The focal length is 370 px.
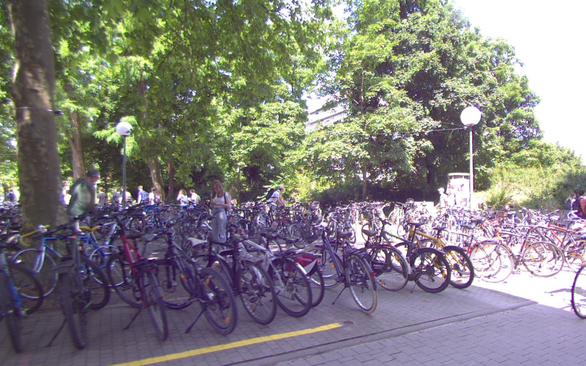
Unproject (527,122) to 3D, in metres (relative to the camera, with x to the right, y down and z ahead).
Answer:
(20.53, -5.15, 30.80)

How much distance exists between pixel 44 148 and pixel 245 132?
1567 centimetres

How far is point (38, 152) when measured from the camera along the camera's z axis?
5432 millimetres

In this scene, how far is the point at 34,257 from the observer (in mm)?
5390

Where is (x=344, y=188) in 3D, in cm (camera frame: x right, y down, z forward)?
(367, 38, 2556)

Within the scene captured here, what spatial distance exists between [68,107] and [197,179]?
532 inches

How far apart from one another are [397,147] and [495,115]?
680 inches

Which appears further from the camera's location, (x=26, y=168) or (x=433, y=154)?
(x=433, y=154)

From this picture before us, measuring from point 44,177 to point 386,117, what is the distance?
13.8 meters

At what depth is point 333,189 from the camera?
25361 millimetres

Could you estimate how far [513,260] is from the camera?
22.1 feet

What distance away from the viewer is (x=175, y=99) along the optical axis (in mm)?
11002

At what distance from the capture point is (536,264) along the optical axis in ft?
23.8

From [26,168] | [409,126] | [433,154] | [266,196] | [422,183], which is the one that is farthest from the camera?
[422,183]

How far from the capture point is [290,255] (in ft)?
26.7

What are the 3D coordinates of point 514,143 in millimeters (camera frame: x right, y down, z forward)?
(19064, -3262, 30223)

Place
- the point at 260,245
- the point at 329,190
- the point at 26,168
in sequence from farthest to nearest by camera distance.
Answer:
the point at 329,190 > the point at 26,168 > the point at 260,245

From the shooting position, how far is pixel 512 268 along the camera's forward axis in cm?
684

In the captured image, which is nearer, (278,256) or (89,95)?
(278,256)

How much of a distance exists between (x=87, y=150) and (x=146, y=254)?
1118 inches

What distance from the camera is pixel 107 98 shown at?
23885 millimetres

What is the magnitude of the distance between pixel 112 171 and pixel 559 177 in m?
31.6
